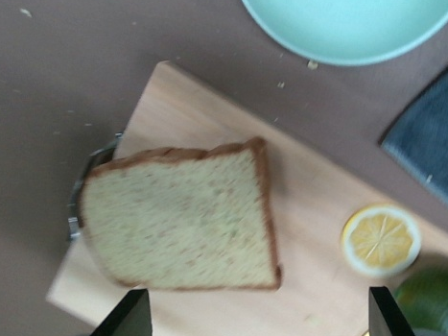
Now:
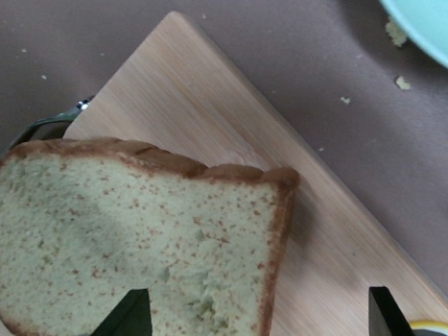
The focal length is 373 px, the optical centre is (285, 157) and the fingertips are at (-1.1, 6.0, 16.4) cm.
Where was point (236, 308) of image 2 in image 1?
[251, 229]
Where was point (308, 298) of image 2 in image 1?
[293, 214]
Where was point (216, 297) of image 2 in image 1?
[237, 226]
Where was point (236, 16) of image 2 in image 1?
[198, 52]
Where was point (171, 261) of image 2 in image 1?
[204, 212]
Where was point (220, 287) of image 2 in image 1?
[238, 219]
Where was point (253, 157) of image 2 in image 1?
[235, 136]
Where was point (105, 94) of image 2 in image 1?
[132, 124]
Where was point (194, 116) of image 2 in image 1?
[191, 122]
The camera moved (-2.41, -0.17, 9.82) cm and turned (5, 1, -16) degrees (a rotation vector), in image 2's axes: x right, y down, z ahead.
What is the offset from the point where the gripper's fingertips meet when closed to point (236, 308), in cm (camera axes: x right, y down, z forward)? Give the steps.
In image 1: (251, 229)
Lens distortion: small
With the camera's turn undone = (251, 229) rotated by (-5, -1, 16) degrees = (220, 250)
Disparity in y = 250 - 308 = -58 px
Pixels from centre = 250 - 157 = 93 px
Depth = (focal length * move down - pixels from centre * move ahead) / disparity = (373 * (-0.17) - 93 * 9.82) / (-58) = (-63.41 - 913.26) / (-58) = -976.67 / (-58) = 16.8 cm
Right of the camera = (x - centre x) * depth / focal length = (236 - 285) * 16.8 / 373 = -2.2 cm
Down from the camera = (y - centre y) * depth / focal length = (308 - 157) * 16.8 / 373 = 6.8 cm
Offset = (right, down, depth) - fingertips = (-2.2, 6.8, 16.8) - (-1.1, 6.0, 16.4) = (-1.1, 0.8, 0.4) cm
Would the fingertips close on that exact spot? yes
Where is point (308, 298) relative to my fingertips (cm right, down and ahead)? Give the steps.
In image 1: (293, 214)
Lens distortion: small
With the camera's turn undone = (293, 214) rotated by (-5, -1, 16) degrees = (266, 247)
Disparity in y = 247 - 298 = -51 px
Pixels from centre = 247 - 157 = 90 px
Depth = (focal length * move down - pixels from centre * move ahead) / disparity = (373 * (-0.17) - 90 * 9.82) / (-51) = (-63.41 - 883.8) / (-51) = -947.21 / (-51) = 18.6 cm
Right of the camera = (x - centre x) * depth / focal length = (308 - 285) * 18.6 / 373 = 1.1 cm
Down from the camera = (y - centre y) * depth / focal length = (298 - 157) * 18.6 / 373 = 7.0 cm
Offset = (right, down, depth) - fingertips = (1.1, 7.0, 18.6) - (-1.1, 6.0, 16.4) = (2.2, 1.0, 2.2) cm
Would the fingertips close on that exact spot? no
